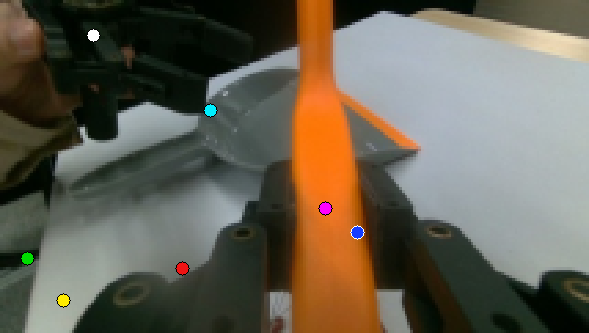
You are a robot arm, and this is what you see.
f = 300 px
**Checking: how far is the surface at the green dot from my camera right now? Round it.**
44 inches

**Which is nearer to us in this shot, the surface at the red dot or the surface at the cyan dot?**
The surface at the red dot

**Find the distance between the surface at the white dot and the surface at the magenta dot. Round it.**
7 inches

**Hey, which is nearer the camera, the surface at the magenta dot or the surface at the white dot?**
The surface at the magenta dot

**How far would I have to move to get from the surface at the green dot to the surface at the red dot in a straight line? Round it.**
52 inches

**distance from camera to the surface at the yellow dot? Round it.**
8 inches

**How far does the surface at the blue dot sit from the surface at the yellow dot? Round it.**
9 inches

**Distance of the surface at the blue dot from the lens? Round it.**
3 inches

